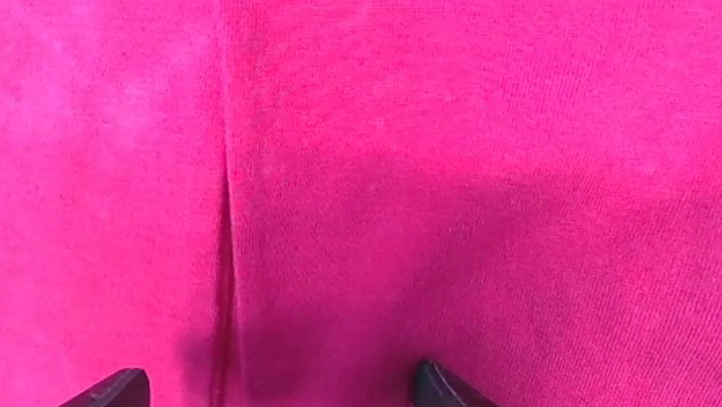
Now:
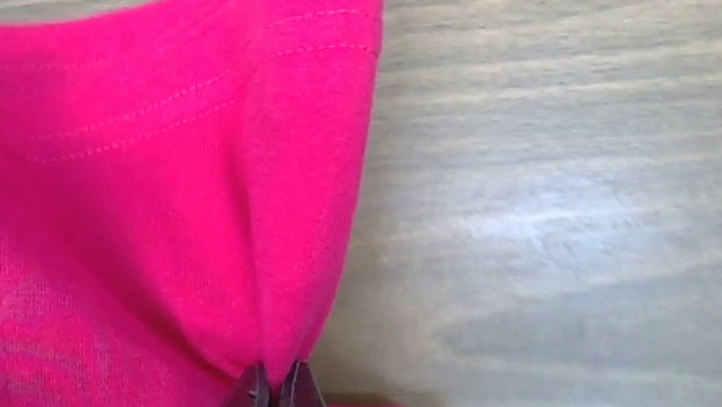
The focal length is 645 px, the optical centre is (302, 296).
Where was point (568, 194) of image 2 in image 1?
out of view
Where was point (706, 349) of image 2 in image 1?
out of view
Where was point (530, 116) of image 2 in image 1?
out of view
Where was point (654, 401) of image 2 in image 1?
out of view
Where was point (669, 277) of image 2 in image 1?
out of view
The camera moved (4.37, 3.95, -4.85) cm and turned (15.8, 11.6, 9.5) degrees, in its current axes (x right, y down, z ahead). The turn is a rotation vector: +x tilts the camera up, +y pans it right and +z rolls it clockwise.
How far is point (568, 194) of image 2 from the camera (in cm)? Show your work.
In image 1: out of view, so can't triangulate
Depth by eye ≈ 17.8 cm
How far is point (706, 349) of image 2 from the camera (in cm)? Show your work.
In image 1: out of view, so can't triangulate
Depth by eye ≈ 17.9 cm
